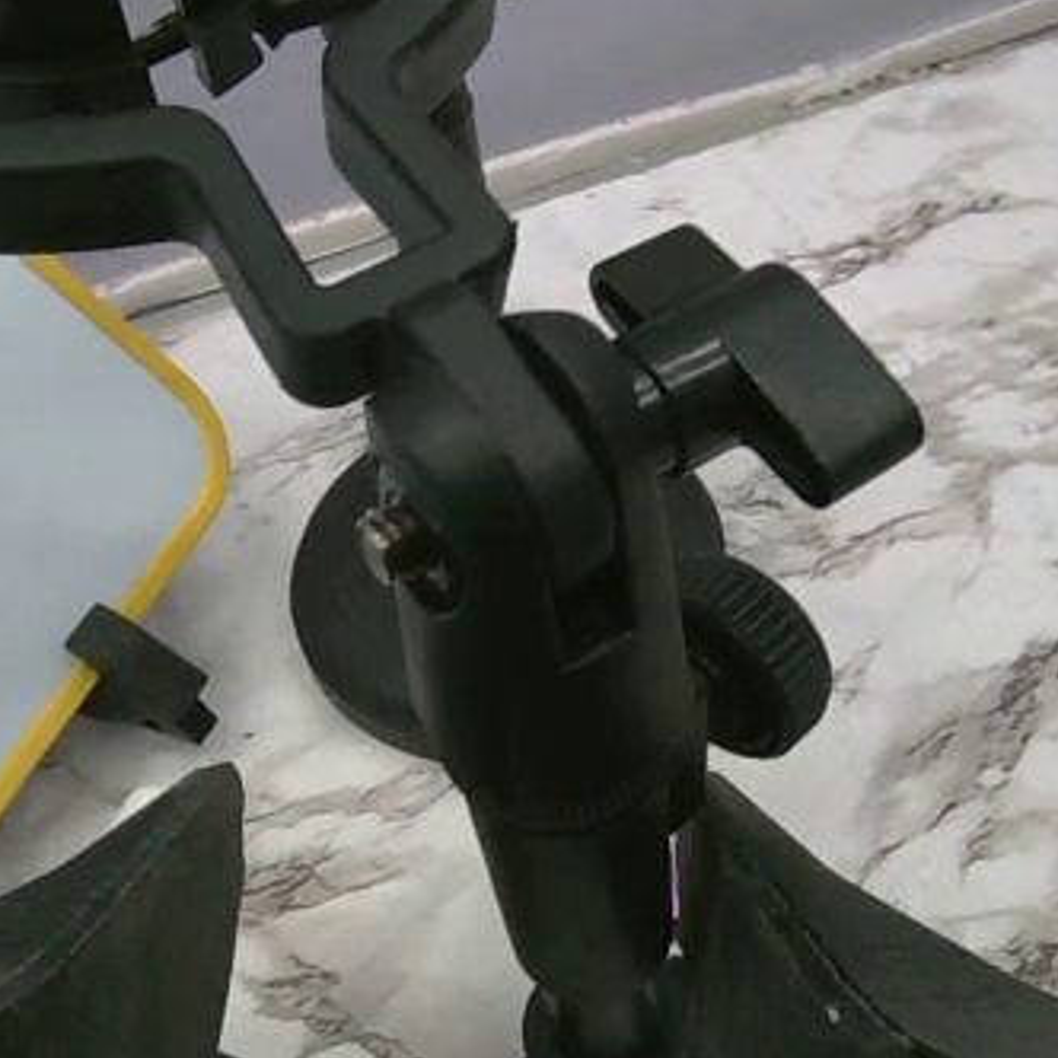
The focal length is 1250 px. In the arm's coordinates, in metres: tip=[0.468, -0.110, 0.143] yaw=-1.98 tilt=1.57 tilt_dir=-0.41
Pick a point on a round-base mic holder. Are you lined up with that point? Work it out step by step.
Round-base mic holder: pixel (345, 613)
Spot straight below the gripper: (457, 801)
Error right in the picture ≈ -0.049 m
Error up in the picture ≈ 0.123 m
Picture right, in the arm's axes = (cos(yaw), sin(yaw)) = (cos(-1.98), sin(-1.98)) = (-0.398, -0.917)
Picture up, in the arm's axes = (-sin(yaw), cos(yaw)) = (0.917, -0.398)
Move = error right × picture right + error up × picture up = -0.049 × (-0.398, -0.917) + 0.123 × (0.917, -0.398) = (0.132, -0.004) m
Goal = tip + move = (0.468, -0.110) + (0.132, -0.004) = (0.600, -0.114) m
Distance to move = √(0.132² + (-0.004)²) = 0.132 m
Lined up (within 0.02 m)? 0.132 ≥ 0.02, so no
